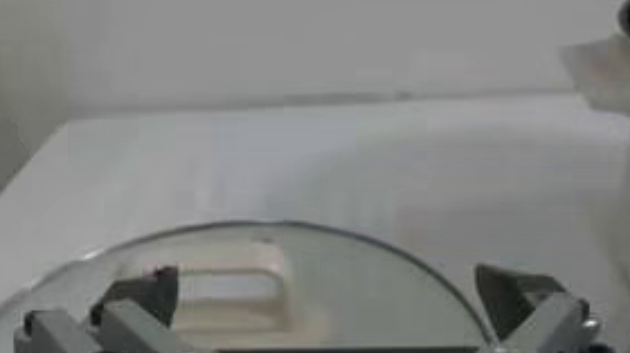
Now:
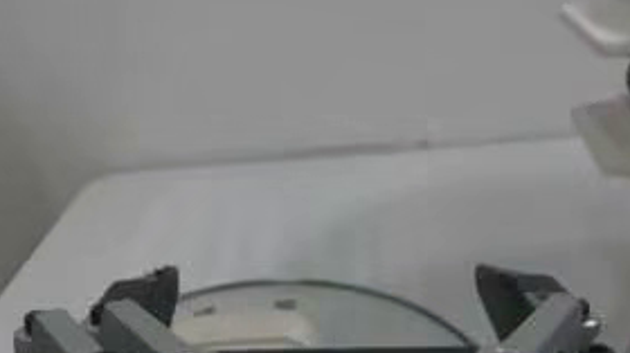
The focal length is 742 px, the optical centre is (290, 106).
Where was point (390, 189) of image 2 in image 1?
[370, 137]
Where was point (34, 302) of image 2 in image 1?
[3, 237]
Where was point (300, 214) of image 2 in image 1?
[278, 159]
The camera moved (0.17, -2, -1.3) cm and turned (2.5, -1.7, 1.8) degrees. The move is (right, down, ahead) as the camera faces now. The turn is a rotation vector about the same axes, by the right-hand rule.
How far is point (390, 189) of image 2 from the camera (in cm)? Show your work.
In image 1: (370, 137)
Lens distortion: small
With the camera's turn undone = (370, 137) rotated by (-2.5, 1.7, -1.8) degrees = (394, 167)
Shift in y = 167 - 189 = -22 px
Pixels from centre = 167 - 106 = 61 px
Depth = (focal length * move down - pixels from centre * move ahead) / shift = (742 * (-2) - 61 * (-1.3)) / (-22) = (-1484 - (-79.3)) / (-22) = -1404.7 / (-22) = 63.9 cm
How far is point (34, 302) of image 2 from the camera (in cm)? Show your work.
In image 1: (3, 237)
Lens distortion: small
With the camera's turn undone = (3, 237) rotated by (-2.5, 1.7, -1.8) degrees = (30, 278)
Shift in y = 278 - 302 = -24 px
Pixels from centre = 278 - 106 = 172 px
Depth = (focal length * move down - pixels from centre * move ahead) / shift = (742 * (-2) - 172 * (-1.3)) / (-24) = (-1484 - (-223.6)) / (-24) = -1260.4 / (-24) = 52.5 cm
